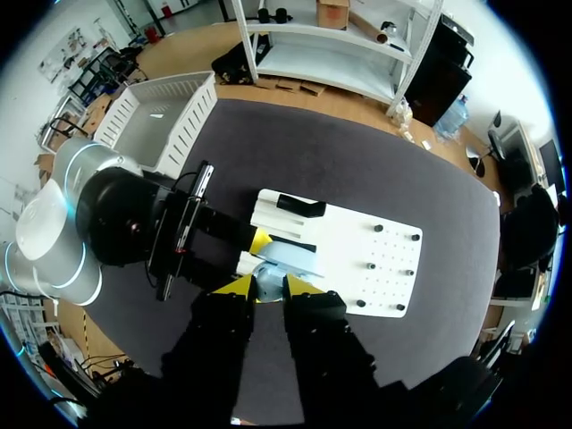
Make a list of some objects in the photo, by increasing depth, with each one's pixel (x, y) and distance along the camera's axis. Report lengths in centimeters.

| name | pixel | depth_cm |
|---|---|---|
| white pegboard | [371, 262] | 25.9 |
| white plastic basket | [156, 123] | 37.9 |
| white metal shelf | [337, 69] | 113.4 |
| cardboard box | [315, 88] | 122.9 |
| cardboard box | [291, 85] | 125.8 |

